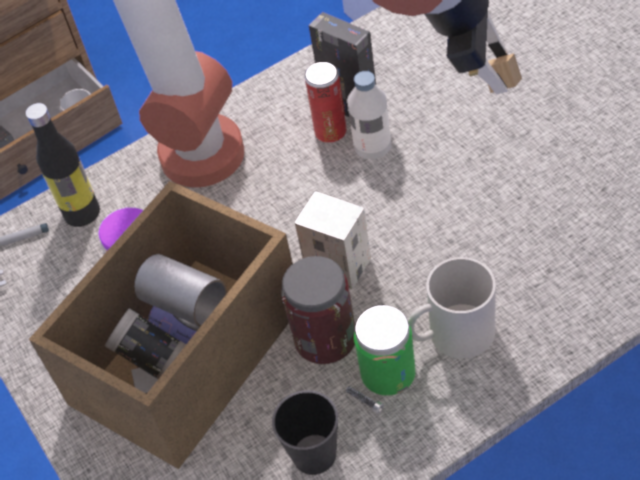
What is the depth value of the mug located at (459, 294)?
1.59 meters

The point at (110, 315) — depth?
1.58 meters

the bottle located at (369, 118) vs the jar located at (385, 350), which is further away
The bottle

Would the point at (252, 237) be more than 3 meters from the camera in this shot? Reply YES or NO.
NO

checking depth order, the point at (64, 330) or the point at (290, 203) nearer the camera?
The point at (64, 330)

